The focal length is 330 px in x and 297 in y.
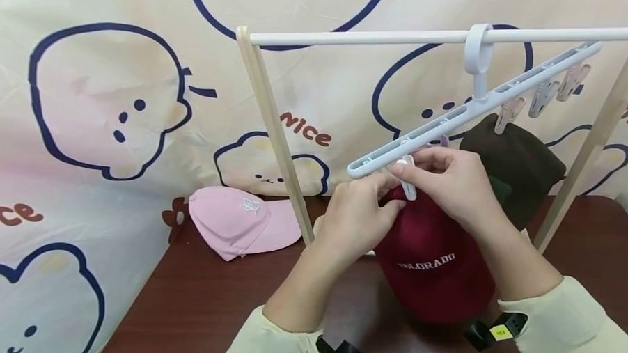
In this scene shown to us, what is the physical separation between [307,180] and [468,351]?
1.503 feet

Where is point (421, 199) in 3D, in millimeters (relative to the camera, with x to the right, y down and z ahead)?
(130, 30, 388)

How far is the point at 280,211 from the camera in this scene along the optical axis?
735 mm

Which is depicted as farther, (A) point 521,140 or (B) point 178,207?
(B) point 178,207

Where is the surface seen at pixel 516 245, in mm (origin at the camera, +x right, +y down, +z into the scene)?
(197, 75, 294)

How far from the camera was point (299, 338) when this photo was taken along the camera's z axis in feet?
1.045

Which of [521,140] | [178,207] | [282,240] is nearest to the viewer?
[521,140]

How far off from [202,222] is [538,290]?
0.576 metres

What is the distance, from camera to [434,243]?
0.391 metres

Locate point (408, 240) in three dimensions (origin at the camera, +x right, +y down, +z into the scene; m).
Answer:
(0.116, 0.088, 0.397)

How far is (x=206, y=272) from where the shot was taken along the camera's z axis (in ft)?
2.202

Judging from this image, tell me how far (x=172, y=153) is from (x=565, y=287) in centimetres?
69.4

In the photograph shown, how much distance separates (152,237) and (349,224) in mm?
507

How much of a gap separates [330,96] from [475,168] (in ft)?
1.048

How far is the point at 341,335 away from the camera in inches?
20.61

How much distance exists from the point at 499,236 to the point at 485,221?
0.070 feet

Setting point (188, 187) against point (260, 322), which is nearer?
point (260, 322)

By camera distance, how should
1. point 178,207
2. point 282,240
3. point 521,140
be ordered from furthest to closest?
point 178,207 > point 282,240 > point 521,140

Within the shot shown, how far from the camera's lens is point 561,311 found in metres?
0.259

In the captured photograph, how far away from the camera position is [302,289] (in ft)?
1.066

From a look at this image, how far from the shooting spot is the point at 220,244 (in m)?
0.671

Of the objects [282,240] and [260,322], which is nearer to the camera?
[260,322]

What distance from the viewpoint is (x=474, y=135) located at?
1.575ft
